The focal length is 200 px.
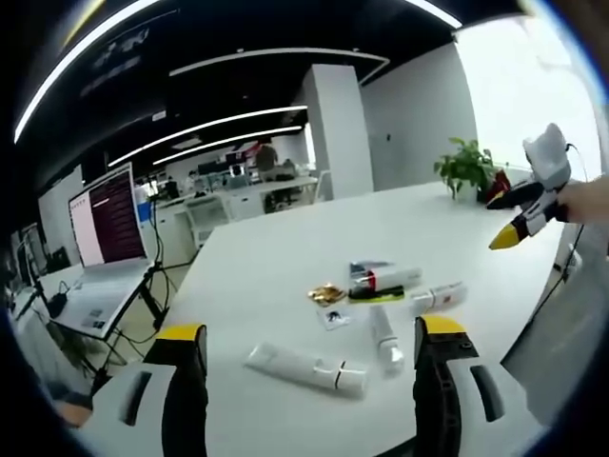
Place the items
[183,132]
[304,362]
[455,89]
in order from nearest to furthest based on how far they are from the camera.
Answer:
[304,362], [455,89], [183,132]

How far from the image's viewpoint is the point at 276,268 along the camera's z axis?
57.1cm

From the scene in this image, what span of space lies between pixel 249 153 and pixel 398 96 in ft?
12.190

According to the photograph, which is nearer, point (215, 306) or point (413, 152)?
point (215, 306)

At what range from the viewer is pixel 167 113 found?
284.1cm

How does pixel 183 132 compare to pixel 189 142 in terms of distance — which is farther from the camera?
pixel 189 142

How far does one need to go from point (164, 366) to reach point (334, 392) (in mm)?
242

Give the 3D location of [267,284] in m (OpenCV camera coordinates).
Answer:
(-0.105, 0.141, 0.494)

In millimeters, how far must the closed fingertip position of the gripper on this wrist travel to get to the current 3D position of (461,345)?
97

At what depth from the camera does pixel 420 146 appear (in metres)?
2.562

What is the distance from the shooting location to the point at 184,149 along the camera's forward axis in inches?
174.12

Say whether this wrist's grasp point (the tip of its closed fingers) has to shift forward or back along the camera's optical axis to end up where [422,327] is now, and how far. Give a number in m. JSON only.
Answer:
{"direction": "back", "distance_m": 0.037}

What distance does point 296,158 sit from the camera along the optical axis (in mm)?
5481

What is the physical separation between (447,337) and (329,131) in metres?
3.046

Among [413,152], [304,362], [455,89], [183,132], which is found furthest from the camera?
[183,132]

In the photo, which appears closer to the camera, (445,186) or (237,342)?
(237,342)

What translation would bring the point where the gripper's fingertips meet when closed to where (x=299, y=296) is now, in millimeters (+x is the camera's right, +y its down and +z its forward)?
(-19, 100, 308)

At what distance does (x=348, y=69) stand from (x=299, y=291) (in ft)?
11.361

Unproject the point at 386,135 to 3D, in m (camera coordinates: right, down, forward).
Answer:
(1.405, -1.680, 3.182)

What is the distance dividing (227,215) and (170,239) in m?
1.123

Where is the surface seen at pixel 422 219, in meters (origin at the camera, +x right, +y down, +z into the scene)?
(0.468, -0.038, 0.736)

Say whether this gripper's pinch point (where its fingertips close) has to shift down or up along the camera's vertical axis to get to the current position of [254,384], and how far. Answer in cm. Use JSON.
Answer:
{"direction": "down", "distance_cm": 18.2}

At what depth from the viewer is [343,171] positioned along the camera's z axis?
295.1 centimetres

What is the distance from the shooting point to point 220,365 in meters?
0.262

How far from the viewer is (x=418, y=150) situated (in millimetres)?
2633

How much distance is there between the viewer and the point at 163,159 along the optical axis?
4.277m

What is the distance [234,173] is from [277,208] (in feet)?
5.707
